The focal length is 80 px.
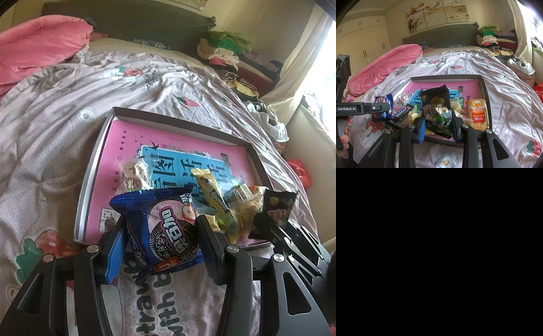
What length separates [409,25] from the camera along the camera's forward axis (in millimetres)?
1929

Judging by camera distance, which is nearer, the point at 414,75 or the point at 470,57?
the point at 414,75

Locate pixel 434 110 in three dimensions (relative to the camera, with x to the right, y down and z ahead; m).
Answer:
(-0.006, 0.030, 0.090)

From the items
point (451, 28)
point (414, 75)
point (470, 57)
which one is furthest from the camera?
point (451, 28)

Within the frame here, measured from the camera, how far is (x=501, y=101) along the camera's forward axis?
0.548 feet

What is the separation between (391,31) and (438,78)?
3.149 meters

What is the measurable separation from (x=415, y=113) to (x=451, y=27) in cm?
214.0

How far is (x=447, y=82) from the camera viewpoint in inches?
11.95

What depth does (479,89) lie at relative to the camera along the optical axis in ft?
0.737

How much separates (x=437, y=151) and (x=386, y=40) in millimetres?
3286

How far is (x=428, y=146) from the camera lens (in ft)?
0.400

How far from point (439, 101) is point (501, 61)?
1.538 meters

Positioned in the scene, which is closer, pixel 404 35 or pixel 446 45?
pixel 446 45

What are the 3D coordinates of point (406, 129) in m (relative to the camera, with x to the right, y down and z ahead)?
(-0.033, 0.045, 0.066)

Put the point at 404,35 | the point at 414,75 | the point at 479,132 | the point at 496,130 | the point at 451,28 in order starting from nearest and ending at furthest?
the point at 479,132, the point at 496,130, the point at 414,75, the point at 451,28, the point at 404,35

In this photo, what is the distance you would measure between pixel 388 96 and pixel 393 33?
312.8 centimetres

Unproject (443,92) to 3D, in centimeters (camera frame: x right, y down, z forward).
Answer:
(0.5, 1.0, 9.6)

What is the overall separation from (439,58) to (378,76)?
0.569 metres

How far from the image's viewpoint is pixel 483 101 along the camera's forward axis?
157mm

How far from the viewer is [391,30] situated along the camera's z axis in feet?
6.813

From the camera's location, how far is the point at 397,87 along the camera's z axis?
343 millimetres

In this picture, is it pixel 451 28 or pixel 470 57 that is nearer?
pixel 470 57

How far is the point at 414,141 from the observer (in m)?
0.060
